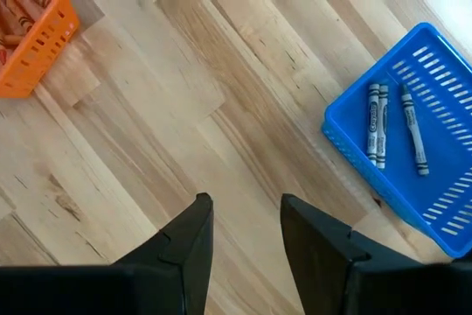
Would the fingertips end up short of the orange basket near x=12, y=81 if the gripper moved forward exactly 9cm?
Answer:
yes
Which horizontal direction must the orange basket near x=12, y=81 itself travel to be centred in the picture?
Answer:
right
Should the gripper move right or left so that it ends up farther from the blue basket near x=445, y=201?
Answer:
left
